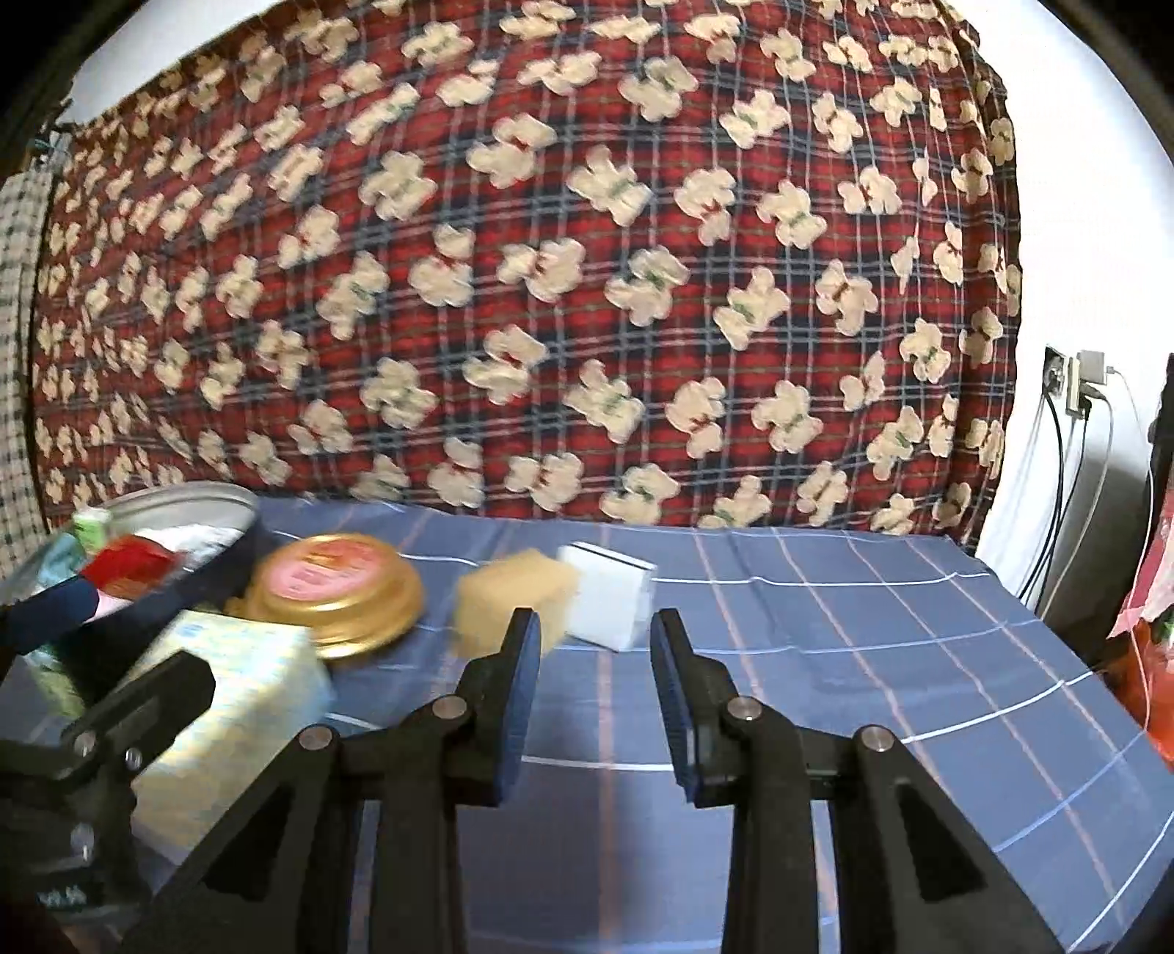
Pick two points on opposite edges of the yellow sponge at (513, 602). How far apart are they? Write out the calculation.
Real span ≈ 6.6 cm
Edges: (455, 605), (572, 600)
Apparent span = √((572 − 455)² + (605 − 600)²) = 117 px
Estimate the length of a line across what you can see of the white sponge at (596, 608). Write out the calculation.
Real span ≈ 5.9 cm
Edges: (586, 641), (614, 552)
Apparent span = √((614 − 586)² + (641 − 552)²) = 93 px
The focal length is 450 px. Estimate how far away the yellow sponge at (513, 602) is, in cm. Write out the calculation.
Distance from the camera = focal length × real span / apparent span = 450 × 6.6 / 117 = 25.4 cm
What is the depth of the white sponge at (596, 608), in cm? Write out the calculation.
Distance from the camera = focal length × real span / apparent span = 450 × 5.9 / 93 = 28.5 cm
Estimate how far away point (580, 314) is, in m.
0.383
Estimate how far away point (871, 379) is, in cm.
40.1
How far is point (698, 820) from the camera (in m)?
0.158
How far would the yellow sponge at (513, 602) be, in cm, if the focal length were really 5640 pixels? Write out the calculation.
Distance from the camera = focal length × real span / apparent span = 5640 × 6.6 / 117 = 318.2 cm
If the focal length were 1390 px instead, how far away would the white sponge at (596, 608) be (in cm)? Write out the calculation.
Distance from the camera = focal length × real span / apparent span = 1390 × 5.9 / 93 = 88.2 cm
